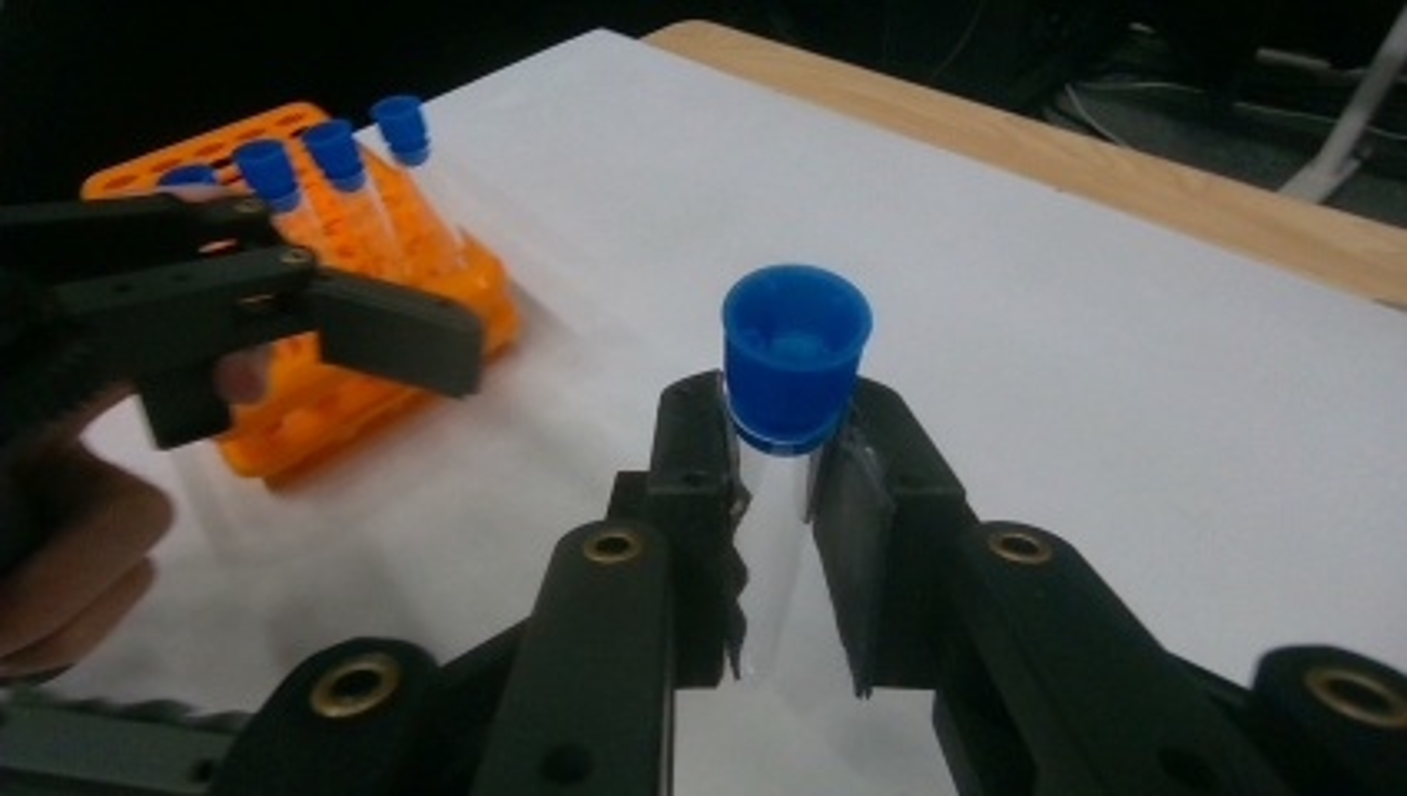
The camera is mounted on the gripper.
toward the blue cap at (798, 323), the camera-relative depth direction for the blue-capped test tube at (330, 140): closer
Horizontally in the image, the blue cap at (798, 323) is, relative to the blue-capped test tube, to the right.
To get to the spot where the blue-capped test tube at (330, 140) is, the orange rack at (323, 406) should go, by the camera's axes, 2.4 cm to the right, 8.6 cm up and 4.3 cm back.
Vertical direction in the photo, the blue cap at (798, 323) to the blue-capped test tube: up.
